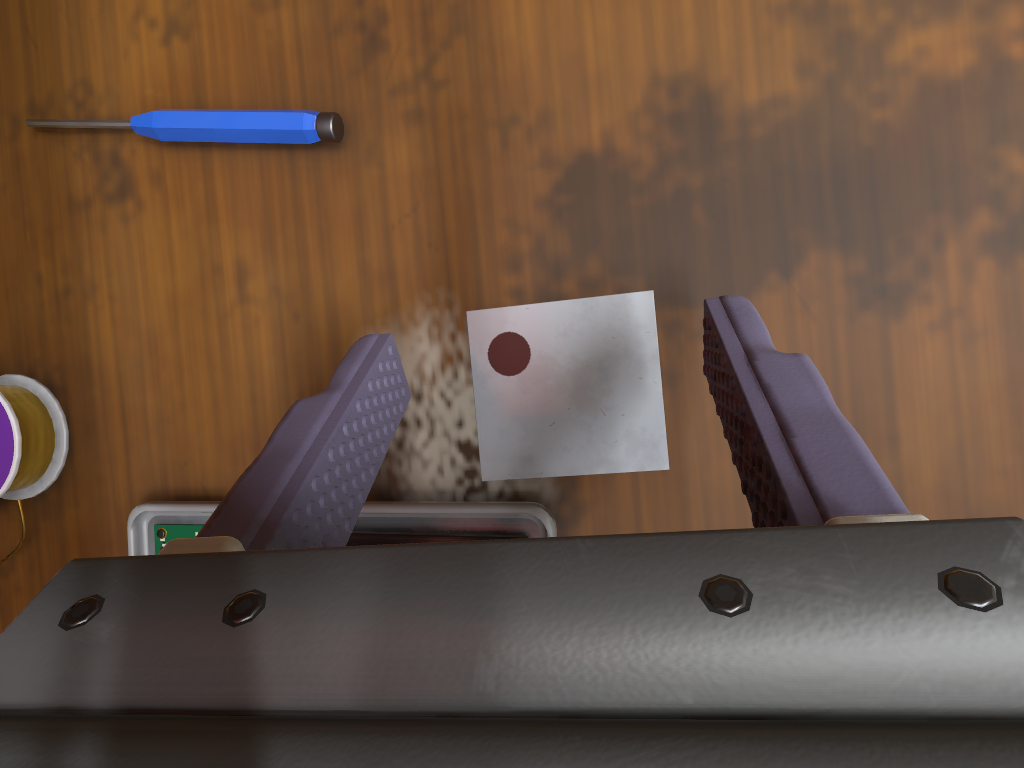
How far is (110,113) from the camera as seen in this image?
0.217m

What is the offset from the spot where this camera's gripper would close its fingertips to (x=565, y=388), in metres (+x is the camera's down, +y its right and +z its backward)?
(0.010, 0.008, -0.038)

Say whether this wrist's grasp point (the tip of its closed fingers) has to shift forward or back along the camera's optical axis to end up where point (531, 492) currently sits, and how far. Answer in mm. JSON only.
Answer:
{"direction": "forward", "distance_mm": 41}

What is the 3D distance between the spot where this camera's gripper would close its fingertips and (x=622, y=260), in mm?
53

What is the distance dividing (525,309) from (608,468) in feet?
0.187

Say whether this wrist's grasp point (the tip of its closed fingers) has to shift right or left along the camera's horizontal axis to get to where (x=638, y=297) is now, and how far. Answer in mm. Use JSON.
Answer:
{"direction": "right", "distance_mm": 31}

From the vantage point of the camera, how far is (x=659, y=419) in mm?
185

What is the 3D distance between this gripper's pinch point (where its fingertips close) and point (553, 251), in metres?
0.052

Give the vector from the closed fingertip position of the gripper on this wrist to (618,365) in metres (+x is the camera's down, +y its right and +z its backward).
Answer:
(0.003, 0.025, -0.035)

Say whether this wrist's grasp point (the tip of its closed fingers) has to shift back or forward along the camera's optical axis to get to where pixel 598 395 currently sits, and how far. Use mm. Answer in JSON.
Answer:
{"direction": "forward", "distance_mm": 36}

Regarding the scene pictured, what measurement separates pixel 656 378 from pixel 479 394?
0.057 meters

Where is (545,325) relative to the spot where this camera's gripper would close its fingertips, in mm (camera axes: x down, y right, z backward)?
(-10, 2, -39)

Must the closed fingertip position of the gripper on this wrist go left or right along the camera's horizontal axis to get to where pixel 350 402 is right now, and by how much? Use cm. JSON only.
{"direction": "left", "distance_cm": 4.3}

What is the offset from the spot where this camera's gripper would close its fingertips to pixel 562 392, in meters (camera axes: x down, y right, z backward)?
(0.011, 0.007, -0.038)

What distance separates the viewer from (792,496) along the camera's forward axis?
3.28 inches

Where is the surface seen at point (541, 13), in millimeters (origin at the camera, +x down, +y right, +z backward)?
(-118, 9, -190)

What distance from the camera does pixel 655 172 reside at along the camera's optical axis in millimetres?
185

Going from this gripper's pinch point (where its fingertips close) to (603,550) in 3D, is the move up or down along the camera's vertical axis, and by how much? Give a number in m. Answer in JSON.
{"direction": "down", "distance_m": 0.026}

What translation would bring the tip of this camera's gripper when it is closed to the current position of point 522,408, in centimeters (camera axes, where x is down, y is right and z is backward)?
(1.6, -0.5, -4.1)

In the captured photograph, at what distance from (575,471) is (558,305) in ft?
0.174
